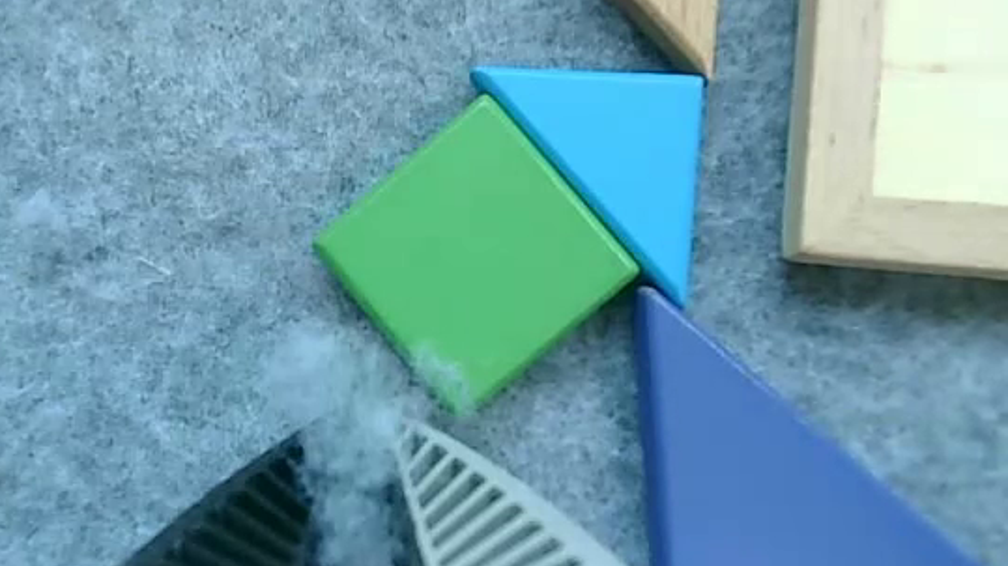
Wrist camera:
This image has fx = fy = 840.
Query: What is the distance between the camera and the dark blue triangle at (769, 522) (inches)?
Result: 4.5 in
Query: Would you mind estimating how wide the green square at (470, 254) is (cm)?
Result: 3.4 cm
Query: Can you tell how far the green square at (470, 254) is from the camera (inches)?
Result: 4.8 in
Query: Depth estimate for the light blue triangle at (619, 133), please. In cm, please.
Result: 12.1 cm
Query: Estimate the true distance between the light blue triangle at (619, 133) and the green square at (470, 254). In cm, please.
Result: 2.8 cm
